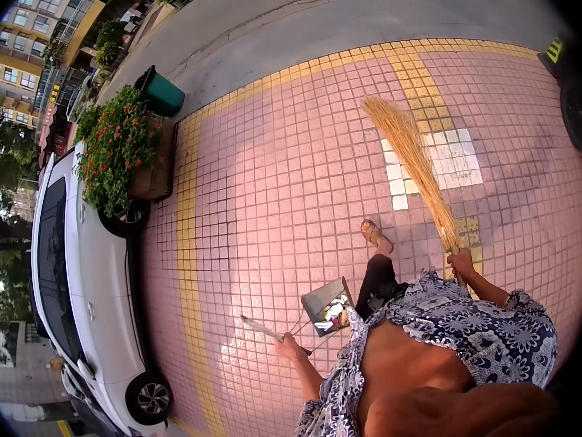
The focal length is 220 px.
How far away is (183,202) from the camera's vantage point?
221.0cm

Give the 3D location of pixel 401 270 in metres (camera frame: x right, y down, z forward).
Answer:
(0.723, 0.340, 1.310)

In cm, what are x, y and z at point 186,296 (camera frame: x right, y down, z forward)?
(-109.9, 82.2, 207.4)

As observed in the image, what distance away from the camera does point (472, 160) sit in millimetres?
1164

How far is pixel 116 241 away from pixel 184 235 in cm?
88.7

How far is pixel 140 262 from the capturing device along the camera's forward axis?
8.045ft

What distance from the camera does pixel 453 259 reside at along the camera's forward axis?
57.6 centimetres

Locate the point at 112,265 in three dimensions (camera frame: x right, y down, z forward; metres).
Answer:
(-2.031, 0.539, 1.906)

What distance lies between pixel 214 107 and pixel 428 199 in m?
2.392

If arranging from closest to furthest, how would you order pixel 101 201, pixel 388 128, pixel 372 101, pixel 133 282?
pixel 388 128 < pixel 372 101 < pixel 101 201 < pixel 133 282

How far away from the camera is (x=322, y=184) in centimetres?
161.2

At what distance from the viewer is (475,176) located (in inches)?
45.34

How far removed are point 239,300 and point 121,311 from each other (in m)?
1.585

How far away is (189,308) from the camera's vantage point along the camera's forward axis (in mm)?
2028

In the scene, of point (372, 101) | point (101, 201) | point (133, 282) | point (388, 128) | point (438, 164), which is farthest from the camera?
point (133, 282)

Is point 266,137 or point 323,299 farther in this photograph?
point 266,137

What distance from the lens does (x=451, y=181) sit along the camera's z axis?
1234mm

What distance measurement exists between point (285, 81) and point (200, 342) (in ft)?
9.216

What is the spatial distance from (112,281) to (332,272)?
236.6cm

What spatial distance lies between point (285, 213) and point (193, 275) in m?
1.166

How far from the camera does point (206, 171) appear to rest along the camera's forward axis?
6.938 ft

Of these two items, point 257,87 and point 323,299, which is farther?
point 257,87
